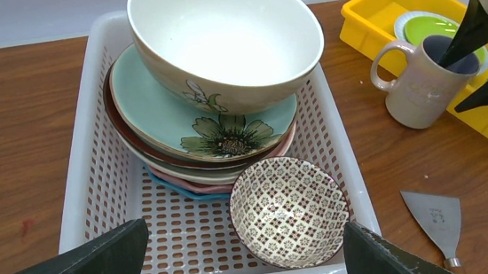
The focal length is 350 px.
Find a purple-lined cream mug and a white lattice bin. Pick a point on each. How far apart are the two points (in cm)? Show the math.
Purple-lined cream mug: at (423, 90), depth ≈ 48.2 cm
White lattice bin: at (199, 264), depth ≈ 36.6 cm
Difference across the image ≈ 36.2 cm
Depth difference = 48.2 - 36.6 = 11.6 cm
Distance = √(difference across the image² + depth difference²) = √(36.2² + 11.6²) = 38.0 cm
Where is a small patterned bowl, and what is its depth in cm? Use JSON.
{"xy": [289, 214], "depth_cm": 37.5}
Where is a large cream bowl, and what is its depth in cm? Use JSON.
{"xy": [223, 35], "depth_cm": 38.4}
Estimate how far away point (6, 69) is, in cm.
46.8
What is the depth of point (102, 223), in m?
0.310
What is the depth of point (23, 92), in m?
0.452
